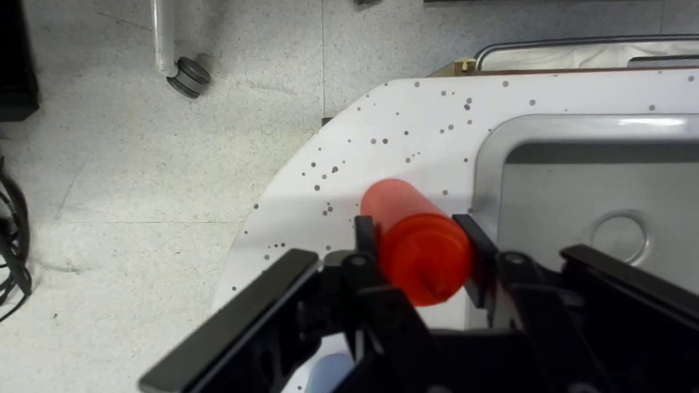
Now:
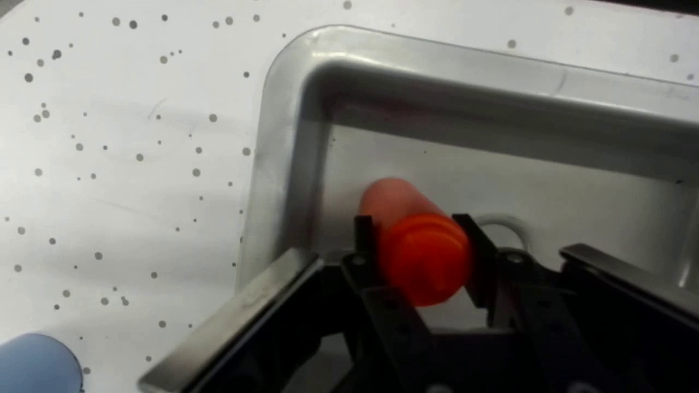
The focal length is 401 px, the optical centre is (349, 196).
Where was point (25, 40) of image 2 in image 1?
[313, 164]
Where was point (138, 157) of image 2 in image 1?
hidden
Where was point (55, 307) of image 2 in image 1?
hidden
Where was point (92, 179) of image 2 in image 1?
hidden
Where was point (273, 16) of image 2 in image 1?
[481, 119]
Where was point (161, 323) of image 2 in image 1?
hidden
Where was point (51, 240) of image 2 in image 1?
hidden
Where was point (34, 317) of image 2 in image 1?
[334, 342]
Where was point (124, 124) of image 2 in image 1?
hidden
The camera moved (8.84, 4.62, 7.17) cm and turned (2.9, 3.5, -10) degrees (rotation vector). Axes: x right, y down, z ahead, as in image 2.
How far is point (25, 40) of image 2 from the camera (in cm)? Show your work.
In image 1: (313, 164)
Lens distortion: small
With the camera's turn undone = (313, 164) rotated by (-2.9, -3.5, 10) degrees = (293, 176)
Disparity in x = 293 - 25 = 268 px
Pixels from centre = 293 - 349 = -56 px
Depth = (focal length × move right - pixels from centre × move ahead) / disparity = (401 × 8.84 - (-56) × 7.17) / 268 = (3544.84 - (-401.52)) / 268 = 3946.36 / 268 = 14.7 cm
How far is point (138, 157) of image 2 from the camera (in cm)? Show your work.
In image 1: hidden, so can't triangulate
Estimated depth ≈ 15.3 cm
